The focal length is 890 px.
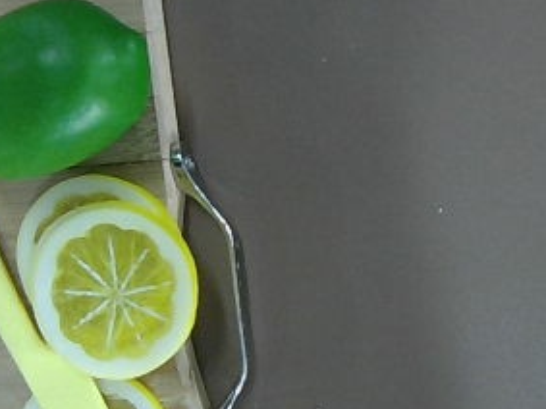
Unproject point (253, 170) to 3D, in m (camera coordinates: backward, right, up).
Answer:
(-0.332, -0.007, 0.012)

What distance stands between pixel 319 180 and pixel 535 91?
0.08m

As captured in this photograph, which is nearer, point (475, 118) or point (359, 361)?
point (475, 118)

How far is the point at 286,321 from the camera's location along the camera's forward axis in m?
0.34

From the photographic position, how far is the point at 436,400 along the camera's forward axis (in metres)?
0.33

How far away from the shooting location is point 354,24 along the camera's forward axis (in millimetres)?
314

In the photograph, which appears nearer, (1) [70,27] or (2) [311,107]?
(1) [70,27]

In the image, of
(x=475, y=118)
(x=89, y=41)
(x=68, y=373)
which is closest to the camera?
(x=89, y=41)

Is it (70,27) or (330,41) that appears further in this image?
(330,41)

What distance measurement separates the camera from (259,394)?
13.65 inches

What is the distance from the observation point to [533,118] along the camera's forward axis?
30.4 cm

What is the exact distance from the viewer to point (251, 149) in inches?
13.02

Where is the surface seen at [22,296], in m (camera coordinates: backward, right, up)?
(-0.336, -0.087, -0.032)

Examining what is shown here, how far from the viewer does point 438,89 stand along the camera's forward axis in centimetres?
31.1

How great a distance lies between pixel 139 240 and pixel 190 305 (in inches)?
1.09

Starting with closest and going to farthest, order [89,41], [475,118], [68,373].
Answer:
[89,41]
[475,118]
[68,373]

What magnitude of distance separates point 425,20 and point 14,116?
0.452 ft

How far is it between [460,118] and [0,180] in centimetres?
16.5

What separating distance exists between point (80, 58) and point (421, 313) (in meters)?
0.15

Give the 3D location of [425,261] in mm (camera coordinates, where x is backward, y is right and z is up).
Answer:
(-323, 55, -21)

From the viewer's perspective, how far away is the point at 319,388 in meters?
0.34

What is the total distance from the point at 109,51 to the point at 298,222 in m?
0.09

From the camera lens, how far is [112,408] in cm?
33.7
